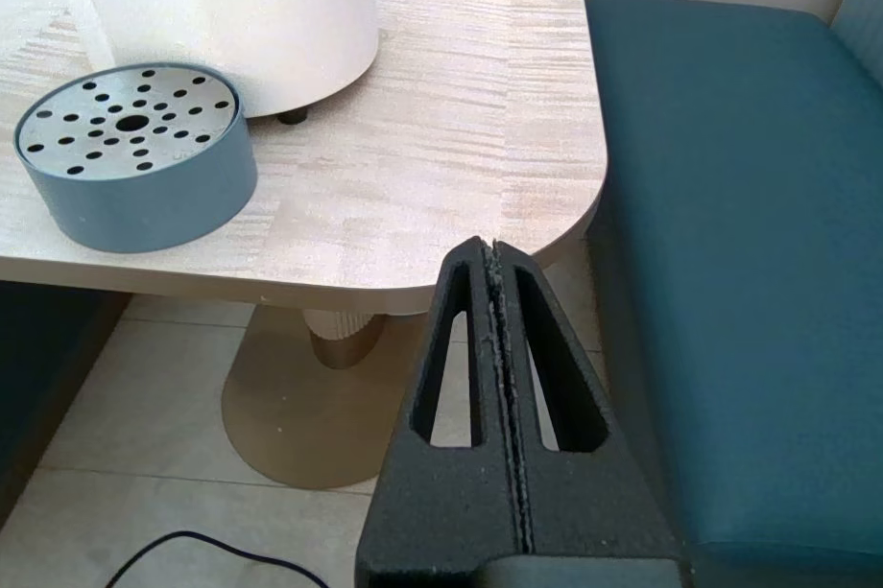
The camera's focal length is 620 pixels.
**Question:** Quick check: width of the round perforated drip tray at (131, 140)?
Options: 16.3 cm | 11.1 cm | 7.5 cm
**Answer:** 11.1 cm

**Question:** How far from the camera would you say the round perforated drip tray at (131, 140) is?
Options: 22.4 cm | 32.9 cm | 15.3 cm
**Answer:** 32.9 cm

